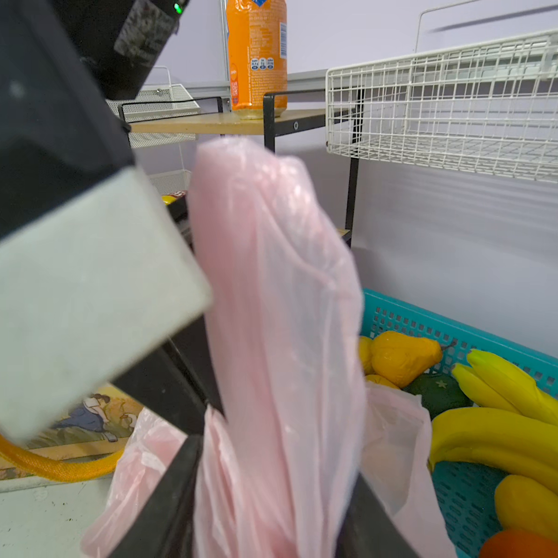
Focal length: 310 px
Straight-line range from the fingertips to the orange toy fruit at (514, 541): 296 mm.
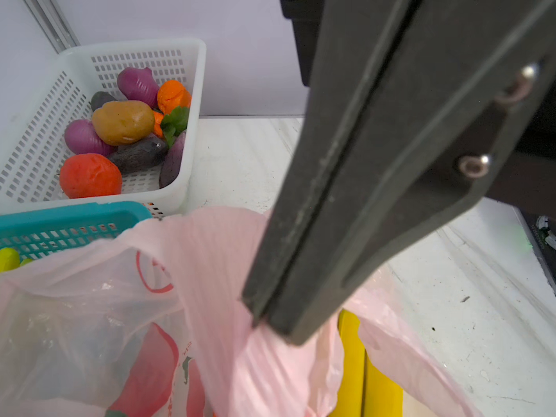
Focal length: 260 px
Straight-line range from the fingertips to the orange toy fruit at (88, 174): 372 mm.
